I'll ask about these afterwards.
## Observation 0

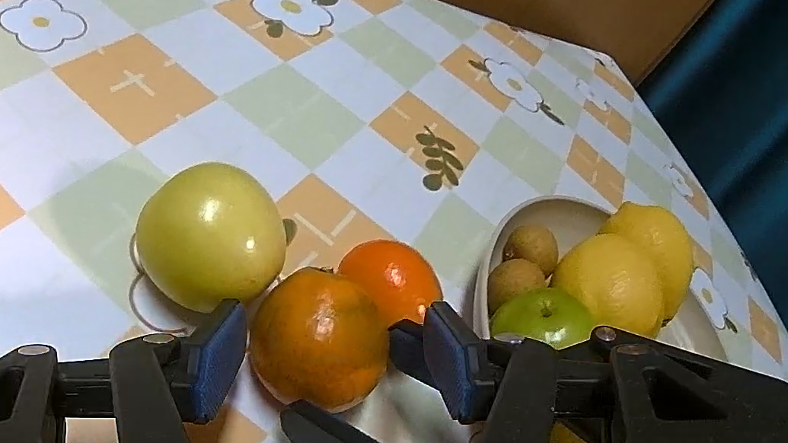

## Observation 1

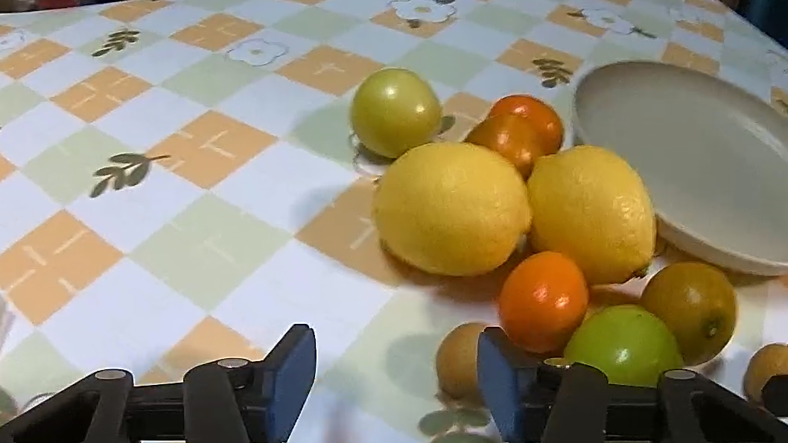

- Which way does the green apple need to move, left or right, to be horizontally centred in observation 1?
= left
